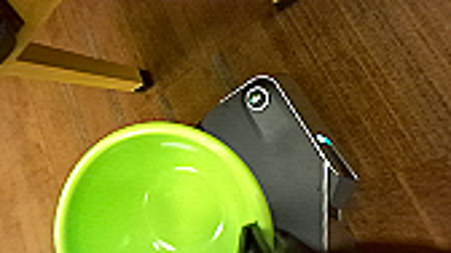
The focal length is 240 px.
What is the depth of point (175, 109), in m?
1.04
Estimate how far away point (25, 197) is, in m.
1.75
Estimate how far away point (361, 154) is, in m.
0.72
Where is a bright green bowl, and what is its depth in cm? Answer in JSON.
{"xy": [162, 195], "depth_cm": 16.0}
